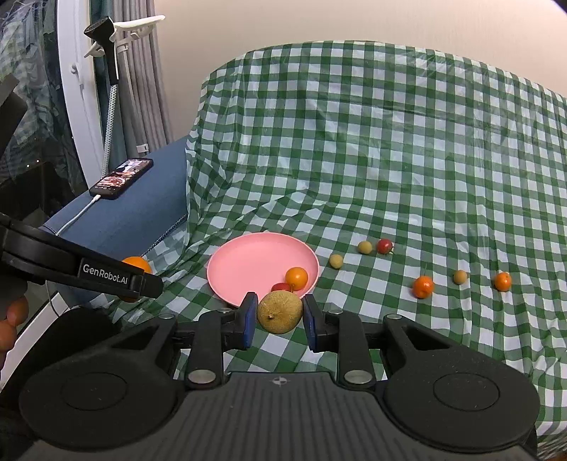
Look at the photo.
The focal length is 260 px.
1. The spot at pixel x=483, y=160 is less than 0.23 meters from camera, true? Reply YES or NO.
NO
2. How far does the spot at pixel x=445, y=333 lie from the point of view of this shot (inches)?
13 inches
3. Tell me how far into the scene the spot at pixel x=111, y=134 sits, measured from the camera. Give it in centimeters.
80 centimeters
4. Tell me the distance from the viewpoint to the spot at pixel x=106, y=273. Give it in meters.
0.11 meters
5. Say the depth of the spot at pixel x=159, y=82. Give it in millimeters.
940 millimeters
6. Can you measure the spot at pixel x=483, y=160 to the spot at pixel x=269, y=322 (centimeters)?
73 centimeters
